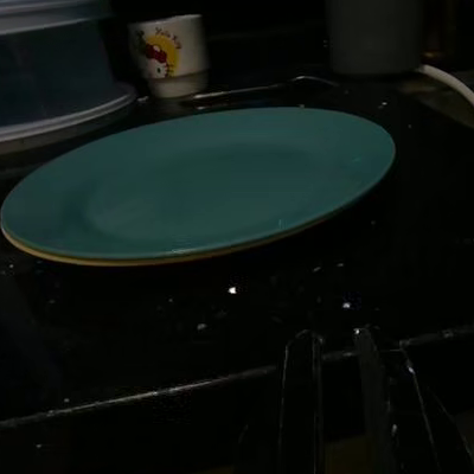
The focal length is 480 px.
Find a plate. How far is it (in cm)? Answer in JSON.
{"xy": [204, 183], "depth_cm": 30.3}
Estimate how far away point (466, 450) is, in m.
0.072
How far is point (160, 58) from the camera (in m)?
0.535
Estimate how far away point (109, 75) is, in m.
0.523
